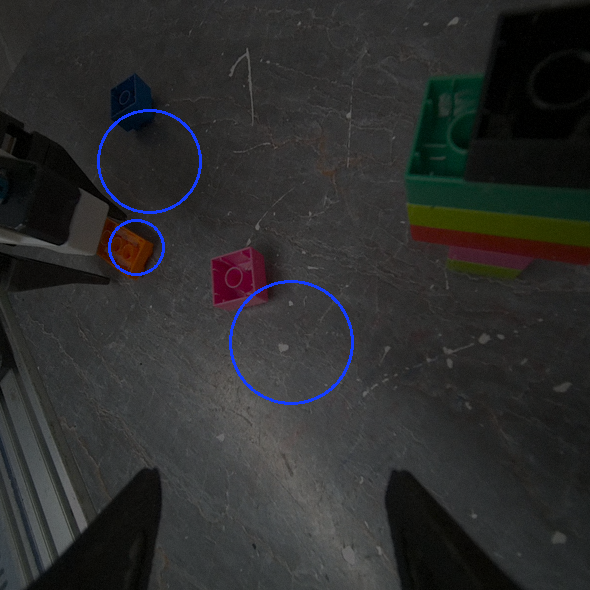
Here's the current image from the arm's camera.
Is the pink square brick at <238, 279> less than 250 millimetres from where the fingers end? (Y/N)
Y
